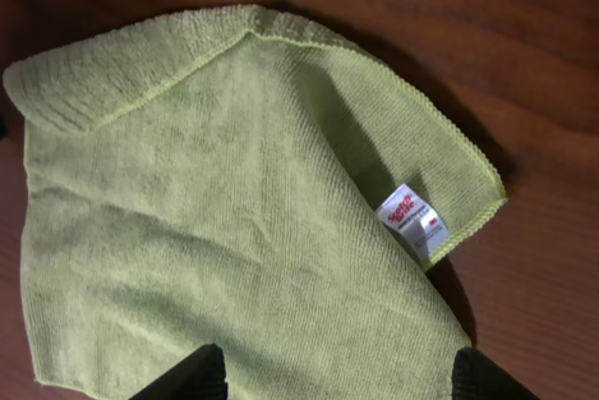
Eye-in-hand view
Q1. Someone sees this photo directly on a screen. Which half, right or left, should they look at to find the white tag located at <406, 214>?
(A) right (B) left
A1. A

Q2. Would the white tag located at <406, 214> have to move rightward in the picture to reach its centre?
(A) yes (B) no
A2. B

